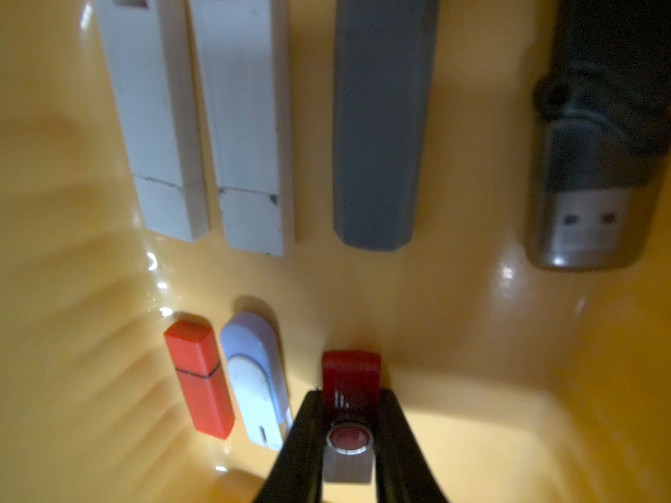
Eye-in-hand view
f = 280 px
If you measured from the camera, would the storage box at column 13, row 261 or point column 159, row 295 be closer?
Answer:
the storage box at column 13, row 261
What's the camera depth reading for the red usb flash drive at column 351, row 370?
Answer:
3.2 inches
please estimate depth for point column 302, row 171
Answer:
2.7 inches
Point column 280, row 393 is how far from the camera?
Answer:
3.7 inches
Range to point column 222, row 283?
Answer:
3.6 inches
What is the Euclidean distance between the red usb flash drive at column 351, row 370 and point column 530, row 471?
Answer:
2.6 inches
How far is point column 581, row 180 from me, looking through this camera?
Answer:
2.1 inches
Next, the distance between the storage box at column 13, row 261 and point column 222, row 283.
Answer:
1.8 inches
